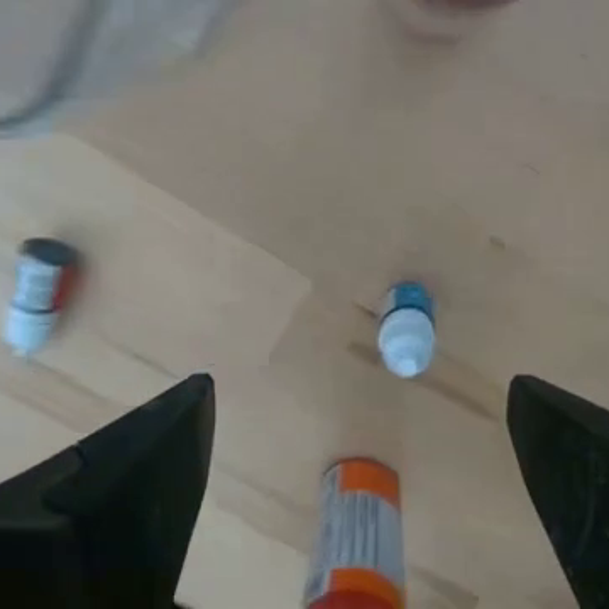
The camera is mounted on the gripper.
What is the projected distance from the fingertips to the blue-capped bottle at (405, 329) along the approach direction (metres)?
0.066
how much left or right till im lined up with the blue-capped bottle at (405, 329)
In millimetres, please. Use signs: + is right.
+16
